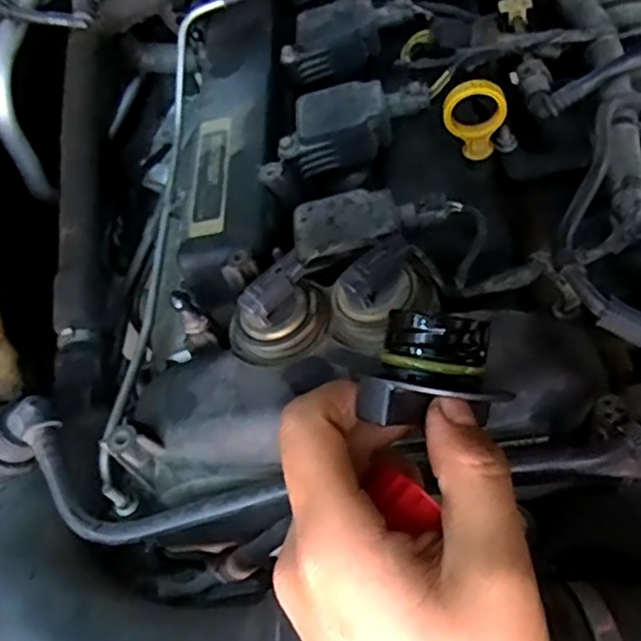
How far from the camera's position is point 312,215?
36.1 centimetres

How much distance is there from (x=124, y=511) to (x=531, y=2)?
398mm

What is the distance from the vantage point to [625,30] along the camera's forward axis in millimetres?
454

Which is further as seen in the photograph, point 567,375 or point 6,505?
point 6,505

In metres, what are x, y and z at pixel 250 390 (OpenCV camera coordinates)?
(-0.032, 0.032, 0.304)

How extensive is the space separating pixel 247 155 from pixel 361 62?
0.134 meters

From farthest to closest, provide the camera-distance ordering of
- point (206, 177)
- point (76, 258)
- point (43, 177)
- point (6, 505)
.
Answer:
1. point (43, 177)
2. point (76, 258)
3. point (206, 177)
4. point (6, 505)

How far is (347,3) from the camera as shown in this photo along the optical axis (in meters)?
0.465

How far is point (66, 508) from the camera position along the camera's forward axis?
0.976 feet

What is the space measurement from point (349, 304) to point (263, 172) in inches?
4.84

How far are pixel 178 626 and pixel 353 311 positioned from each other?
14.8 centimetres

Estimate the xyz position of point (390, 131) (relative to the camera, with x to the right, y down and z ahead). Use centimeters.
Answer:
(4.3, -11.6, 41.0)

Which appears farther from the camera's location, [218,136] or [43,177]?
[43,177]

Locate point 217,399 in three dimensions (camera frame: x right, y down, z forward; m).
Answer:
(-0.048, 0.036, 0.309)

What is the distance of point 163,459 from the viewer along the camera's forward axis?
0.312m

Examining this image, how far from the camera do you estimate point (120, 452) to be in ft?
0.988

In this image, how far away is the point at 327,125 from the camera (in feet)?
1.318

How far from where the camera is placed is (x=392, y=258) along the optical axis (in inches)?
11.59

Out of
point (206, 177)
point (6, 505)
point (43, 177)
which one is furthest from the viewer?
point (43, 177)

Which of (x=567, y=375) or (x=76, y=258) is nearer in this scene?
(x=567, y=375)

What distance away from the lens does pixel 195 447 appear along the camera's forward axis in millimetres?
304

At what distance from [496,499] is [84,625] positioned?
0.591ft

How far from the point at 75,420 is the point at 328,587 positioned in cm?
28.8
